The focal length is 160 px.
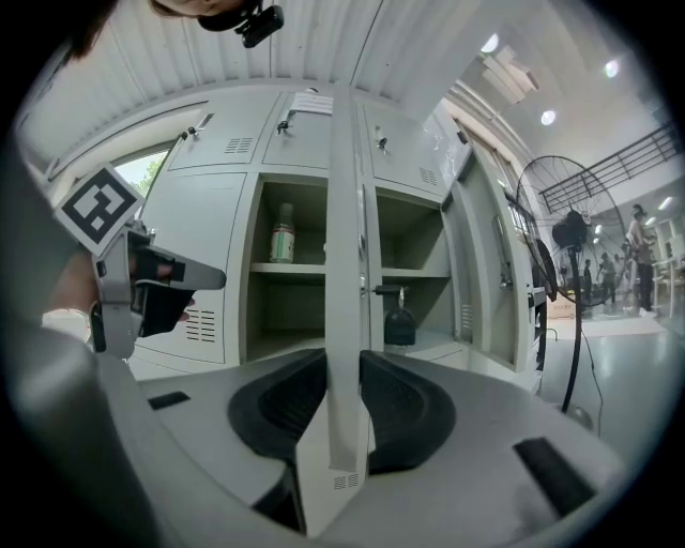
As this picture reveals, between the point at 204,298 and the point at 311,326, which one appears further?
the point at 311,326

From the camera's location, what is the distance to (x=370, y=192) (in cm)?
38.7

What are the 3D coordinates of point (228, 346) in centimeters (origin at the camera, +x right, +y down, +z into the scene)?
(-21.6, 14.5, 25.0)

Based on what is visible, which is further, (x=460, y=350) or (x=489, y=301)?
(x=460, y=350)

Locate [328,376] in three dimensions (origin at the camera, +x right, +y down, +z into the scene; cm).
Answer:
(-1.1, 7.5, 10.1)

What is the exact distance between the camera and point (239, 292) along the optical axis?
0.275m

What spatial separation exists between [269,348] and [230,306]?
0.174m

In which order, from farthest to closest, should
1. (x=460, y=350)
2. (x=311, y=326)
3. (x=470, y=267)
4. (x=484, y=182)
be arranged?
(x=311, y=326)
(x=460, y=350)
(x=470, y=267)
(x=484, y=182)

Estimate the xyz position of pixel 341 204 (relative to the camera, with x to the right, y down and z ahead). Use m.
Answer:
(-0.001, -0.046, 0.111)

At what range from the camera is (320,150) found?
1.243ft

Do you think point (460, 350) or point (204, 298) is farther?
point (460, 350)

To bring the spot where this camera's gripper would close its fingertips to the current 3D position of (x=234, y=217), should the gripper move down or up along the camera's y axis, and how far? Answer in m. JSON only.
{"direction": "up", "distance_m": 0.162}

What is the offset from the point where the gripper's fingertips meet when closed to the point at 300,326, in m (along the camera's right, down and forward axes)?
(-0.180, 0.199, 0.562)

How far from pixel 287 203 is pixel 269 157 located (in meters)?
0.143

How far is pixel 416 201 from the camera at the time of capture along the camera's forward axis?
0.444 metres

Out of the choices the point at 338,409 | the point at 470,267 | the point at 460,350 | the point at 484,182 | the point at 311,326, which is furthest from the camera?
the point at 311,326

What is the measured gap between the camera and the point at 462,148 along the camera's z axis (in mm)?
1441

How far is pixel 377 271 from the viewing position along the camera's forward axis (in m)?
0.348

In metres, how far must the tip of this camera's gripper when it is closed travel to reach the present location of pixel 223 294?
0.273

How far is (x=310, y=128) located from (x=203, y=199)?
0.357m

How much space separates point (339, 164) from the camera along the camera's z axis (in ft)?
0.370

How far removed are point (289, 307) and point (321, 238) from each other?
1.120 ft

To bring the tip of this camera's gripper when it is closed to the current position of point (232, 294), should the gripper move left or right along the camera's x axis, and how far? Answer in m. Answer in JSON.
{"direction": "left", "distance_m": 0.203}

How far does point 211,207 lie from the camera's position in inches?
11.24

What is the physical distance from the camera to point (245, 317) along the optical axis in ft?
0.943

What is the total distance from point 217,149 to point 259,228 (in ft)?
0.853

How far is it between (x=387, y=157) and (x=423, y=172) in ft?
0.439
